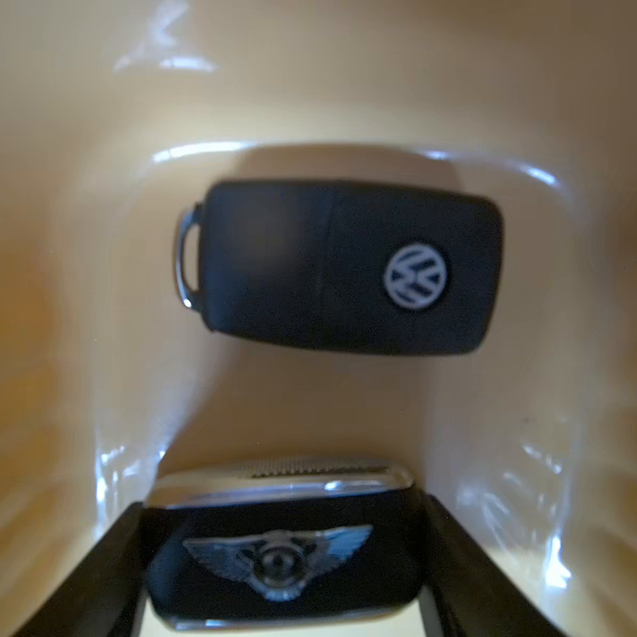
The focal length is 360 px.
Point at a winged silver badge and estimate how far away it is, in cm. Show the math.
Pixel: (277, 560)
Edges: (277, 530), (281, 601)
Apparent size = sqrt((281 - 277)^2 + (601 - 530)^2) = 71 px
True size: about 1.4 cm
Depth = focal length * true size / apparent size = 360 * 1.4 / 71 = 7.1 cm
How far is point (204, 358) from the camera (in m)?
0.094
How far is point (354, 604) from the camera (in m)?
0.077
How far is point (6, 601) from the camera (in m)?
0.086
